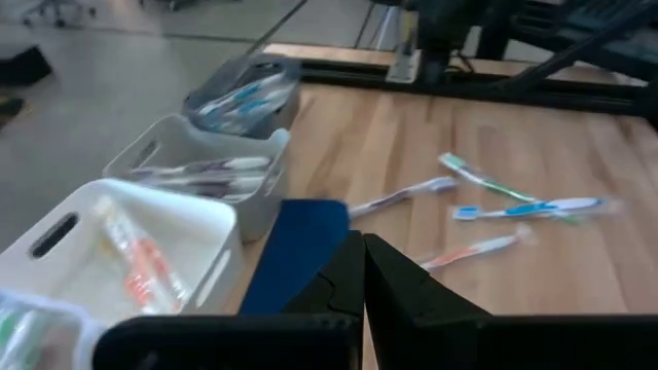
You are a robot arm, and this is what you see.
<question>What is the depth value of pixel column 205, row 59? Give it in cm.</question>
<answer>Somewhere near 275.3 cm.</answer>
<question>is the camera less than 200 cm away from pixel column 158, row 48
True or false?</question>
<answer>false</answer>
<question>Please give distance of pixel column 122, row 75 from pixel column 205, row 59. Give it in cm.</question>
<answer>Somewhere around 64.2 cm.</answer>
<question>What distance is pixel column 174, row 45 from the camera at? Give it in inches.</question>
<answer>It's 116.9 in away.</answer>
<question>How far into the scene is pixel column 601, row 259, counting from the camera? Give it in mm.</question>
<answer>Pixel column 601, row 259 sits about 368 mm away.</answer>
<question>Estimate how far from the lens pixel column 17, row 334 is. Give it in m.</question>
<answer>I'd say 0.267 m.</answer>
